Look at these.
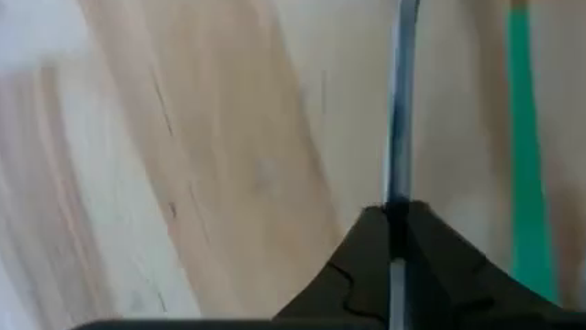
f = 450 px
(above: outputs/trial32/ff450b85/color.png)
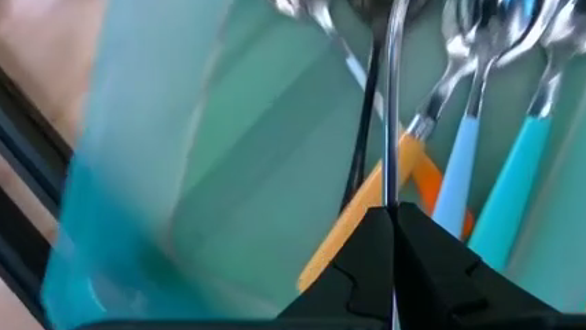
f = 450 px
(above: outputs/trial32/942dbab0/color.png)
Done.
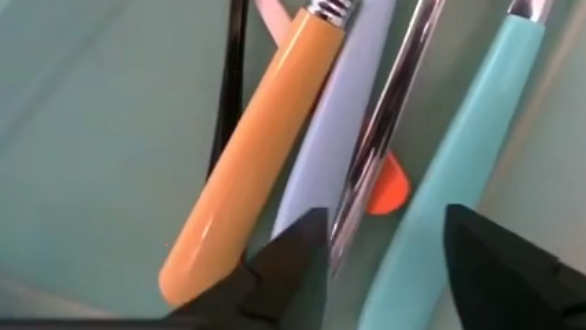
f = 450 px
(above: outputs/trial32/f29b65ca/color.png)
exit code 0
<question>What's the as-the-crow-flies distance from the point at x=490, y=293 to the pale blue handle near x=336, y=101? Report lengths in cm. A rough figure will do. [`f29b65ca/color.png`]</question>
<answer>~6 centimetres</answer>
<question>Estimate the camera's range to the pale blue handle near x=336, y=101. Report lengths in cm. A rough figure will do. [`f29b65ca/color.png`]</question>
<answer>Close to 12 centimetres.</answer>
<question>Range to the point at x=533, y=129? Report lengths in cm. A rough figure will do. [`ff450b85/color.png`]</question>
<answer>Around 11 centimetres.</answer>
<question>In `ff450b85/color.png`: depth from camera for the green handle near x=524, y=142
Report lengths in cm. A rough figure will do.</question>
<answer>11 centimetres, roughly.</answer>
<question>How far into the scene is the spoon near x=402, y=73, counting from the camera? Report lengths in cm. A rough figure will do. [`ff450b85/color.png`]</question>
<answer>Its depth is about 11 centimetres.</answer>
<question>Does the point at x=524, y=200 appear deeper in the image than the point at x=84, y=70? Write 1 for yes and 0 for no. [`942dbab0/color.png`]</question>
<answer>0</answer>
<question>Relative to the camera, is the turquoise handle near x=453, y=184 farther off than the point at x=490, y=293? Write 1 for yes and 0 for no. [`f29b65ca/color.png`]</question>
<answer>1</answer>
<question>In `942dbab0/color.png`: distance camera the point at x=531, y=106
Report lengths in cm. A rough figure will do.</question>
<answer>The camera is 18 centimetres from the point at x=531, y=106.</answer>
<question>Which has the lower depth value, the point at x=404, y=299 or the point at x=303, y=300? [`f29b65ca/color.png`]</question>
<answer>The point at x=303, y=300 is in front.</answer>
